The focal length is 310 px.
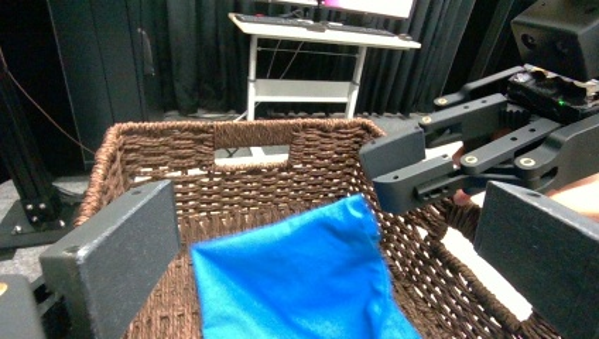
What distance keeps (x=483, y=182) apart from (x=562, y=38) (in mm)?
82

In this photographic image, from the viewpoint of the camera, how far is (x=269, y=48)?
207.5cm

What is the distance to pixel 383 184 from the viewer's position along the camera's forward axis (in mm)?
159

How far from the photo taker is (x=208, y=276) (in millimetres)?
262

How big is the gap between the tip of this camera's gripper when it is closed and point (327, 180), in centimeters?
26.8

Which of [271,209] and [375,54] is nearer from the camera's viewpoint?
[271,209]

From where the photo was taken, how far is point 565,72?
15.8 cm

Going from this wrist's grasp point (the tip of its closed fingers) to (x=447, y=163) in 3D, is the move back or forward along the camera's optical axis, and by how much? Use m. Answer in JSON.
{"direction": "forward", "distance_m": 0.040}

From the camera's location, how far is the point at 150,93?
148.7 cm

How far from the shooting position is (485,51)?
1.52 m

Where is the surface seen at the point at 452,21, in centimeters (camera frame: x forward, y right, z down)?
(246.4, 123.9, -119.5)

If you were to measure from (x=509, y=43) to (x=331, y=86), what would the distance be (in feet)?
3.47

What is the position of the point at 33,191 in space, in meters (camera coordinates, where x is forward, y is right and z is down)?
(1.171, -1.026, 0.084)

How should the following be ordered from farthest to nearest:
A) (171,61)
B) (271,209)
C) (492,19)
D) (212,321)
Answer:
(171,61), (492,19), (271,209), (212,321)

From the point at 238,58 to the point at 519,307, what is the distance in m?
2.17

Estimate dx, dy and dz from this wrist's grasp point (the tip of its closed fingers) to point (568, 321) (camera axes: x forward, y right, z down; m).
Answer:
(-0.049, 0.047, 0.025)

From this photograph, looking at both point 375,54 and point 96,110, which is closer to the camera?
point 96,110

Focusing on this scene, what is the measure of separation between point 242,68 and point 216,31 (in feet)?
0.94

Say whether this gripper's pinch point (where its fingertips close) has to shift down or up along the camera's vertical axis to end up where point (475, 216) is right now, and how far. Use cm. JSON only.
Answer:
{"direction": "down", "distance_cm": 2.8}

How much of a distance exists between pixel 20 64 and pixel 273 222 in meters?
1.27

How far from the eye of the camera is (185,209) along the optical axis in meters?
0.33

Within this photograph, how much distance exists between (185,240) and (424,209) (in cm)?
23.7

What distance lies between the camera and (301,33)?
157.9 centimetres

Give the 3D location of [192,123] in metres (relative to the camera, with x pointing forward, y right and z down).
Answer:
(0.286, -0.100, -0.043)

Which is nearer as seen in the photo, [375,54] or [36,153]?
[36,153]

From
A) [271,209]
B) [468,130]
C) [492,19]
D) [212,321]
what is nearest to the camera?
[468,130]

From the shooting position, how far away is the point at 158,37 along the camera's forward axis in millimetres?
1915
